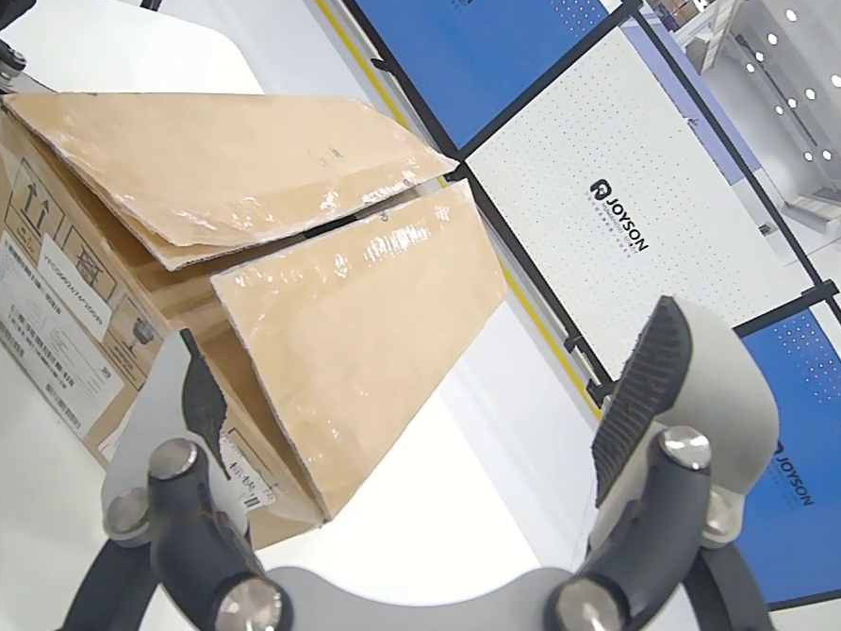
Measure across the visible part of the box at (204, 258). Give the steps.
True size ~ 24.5 cm
Edge pixels: (0, 106), (414, 414)
Size in pixels = sqrt((414 - 0)**2 + (414 - 106)**2) = 516 px
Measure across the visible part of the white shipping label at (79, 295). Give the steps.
True size ~ 5.1 cm
Edge pixels: (40, 250), (106, 327)
Size in pixels = sqrt((106 - 40)**2 + (327 - 250)**2) = 101 px
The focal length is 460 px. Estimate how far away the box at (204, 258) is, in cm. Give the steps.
Depth = focal length * true size / size in pixels = 460 * 24.5 / 516 = 21.8 cm
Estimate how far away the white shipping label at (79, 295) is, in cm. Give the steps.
Depth = focal length * true size / size in pixels = 460 * 5.1 / 101 = 23.2 cm
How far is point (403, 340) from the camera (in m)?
0.279
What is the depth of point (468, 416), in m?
1.495
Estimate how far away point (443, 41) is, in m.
2.348
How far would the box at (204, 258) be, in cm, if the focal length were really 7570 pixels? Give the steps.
Depth = focal length * true size / size in pixels = 7570 * 24.5 / 516 = 359.4 cm
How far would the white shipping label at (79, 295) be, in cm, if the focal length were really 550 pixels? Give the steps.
Depth = focal length * true size / size in pixels = 550 * 5.1 / 101 = 27.8 cm
